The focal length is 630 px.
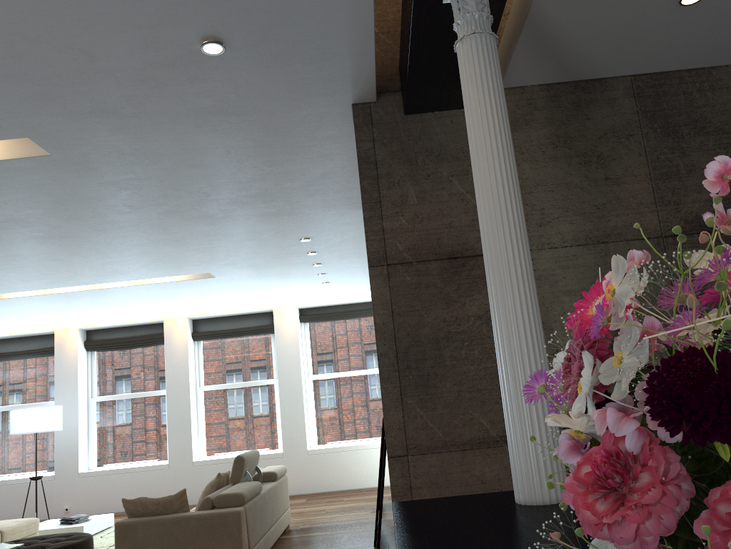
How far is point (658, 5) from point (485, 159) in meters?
1.47

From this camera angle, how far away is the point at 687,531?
0.52 metres

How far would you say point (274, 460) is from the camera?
33.1 ft

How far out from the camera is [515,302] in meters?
2.14

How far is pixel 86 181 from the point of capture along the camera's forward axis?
4.40m

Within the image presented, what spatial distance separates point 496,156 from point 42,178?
333 cm

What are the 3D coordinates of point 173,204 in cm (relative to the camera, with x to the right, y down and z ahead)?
(-152, -56, 503)

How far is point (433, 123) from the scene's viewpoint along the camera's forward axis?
3.61m

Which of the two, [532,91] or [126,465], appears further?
[126,465]

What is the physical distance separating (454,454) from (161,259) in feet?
14.6

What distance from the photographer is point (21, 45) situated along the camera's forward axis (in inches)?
110

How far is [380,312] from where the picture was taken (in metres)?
3.41

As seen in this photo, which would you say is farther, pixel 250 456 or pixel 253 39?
pixel 250 456

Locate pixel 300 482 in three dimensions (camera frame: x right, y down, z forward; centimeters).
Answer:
(-103, 329, 1001)

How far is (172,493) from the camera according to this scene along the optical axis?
32.9 feet

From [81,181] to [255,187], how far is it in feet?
4.01

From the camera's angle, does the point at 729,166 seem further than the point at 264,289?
No

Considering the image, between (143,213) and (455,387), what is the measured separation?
3140 millimetres

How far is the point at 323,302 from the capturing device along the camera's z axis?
10568 mm

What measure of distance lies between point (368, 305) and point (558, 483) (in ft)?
33.8

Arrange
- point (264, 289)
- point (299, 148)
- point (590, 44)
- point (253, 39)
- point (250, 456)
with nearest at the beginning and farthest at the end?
point (253, 39) < point (590, 44) < point (299, 148) < point (250, 456) < point (264, 289)

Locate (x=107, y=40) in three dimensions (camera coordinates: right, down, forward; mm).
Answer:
(-1153, -1044, 2827)

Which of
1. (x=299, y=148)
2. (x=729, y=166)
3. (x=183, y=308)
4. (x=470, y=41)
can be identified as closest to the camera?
(x=729, y=166)
